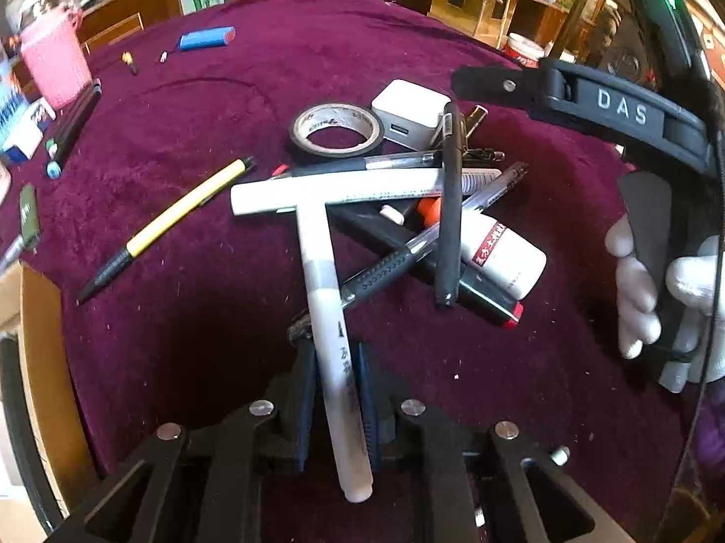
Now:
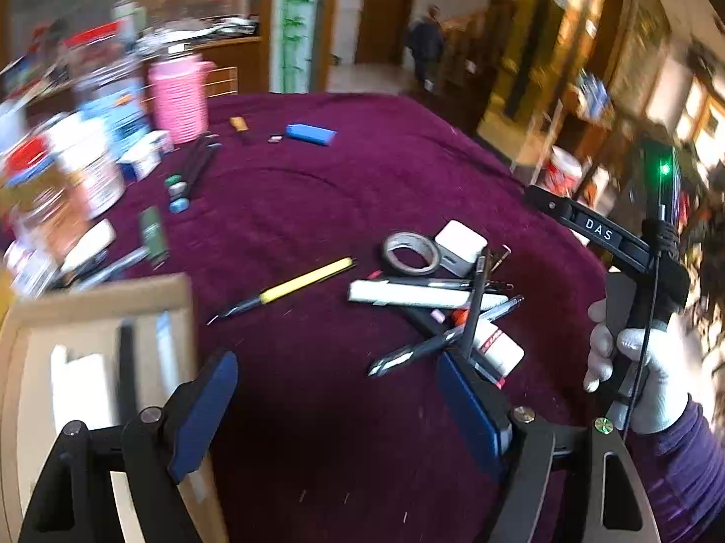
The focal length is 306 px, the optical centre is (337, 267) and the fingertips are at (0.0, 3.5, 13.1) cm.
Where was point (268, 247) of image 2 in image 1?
[140, 181]
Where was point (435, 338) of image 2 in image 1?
[393, 257]
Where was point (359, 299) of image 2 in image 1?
[253, 211]
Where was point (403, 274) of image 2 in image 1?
[325, 158]
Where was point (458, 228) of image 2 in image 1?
[405, 87]
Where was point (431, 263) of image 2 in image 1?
[369, 137]
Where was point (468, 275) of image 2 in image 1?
[431, 146]
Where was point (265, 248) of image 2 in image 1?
[137, 183]
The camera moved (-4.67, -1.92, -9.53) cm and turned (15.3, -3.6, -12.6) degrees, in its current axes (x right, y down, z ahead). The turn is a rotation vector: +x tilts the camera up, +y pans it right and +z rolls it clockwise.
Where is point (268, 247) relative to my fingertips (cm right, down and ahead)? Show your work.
Same point in image 1: (140, 181)
Lens distortion: too large to triangulate
Depth by eye ≈ 29.1 cm
Right of the camera = (x - centre x) · depth / focal length = (268 - 337) · 29.1 / 306 = -6.6 cm
Down from the camera = (y - centre y) · depth / focal length = (247 - 267) · 29.1 / 306 = -1.9 cm
Offset = (right, down, depth) - fingertips = (-6.6, -1.9, 29.1) - (0.0, 3.5, 13.1) = (-6.6, -5.4, 16.0) cm
If I closed now, would that point be between the fingertips? no
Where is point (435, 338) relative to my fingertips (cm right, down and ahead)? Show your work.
Same point in image 1: (393, 257)
Lens distortion: too large to triangulate
Depth by eye ≈ 22.0 cm
Right of the camera ≈ 7.4 cm
Down from the camera ≈ 5.4 cm
Offset = (right, down, depth) - fingertips = (7.4, 5.4, 22.0) - (0.0, 3.5, 13.1) = (7.4, 1.9, 8.9) cm
If I closed now, would that point be between the fingertips? no
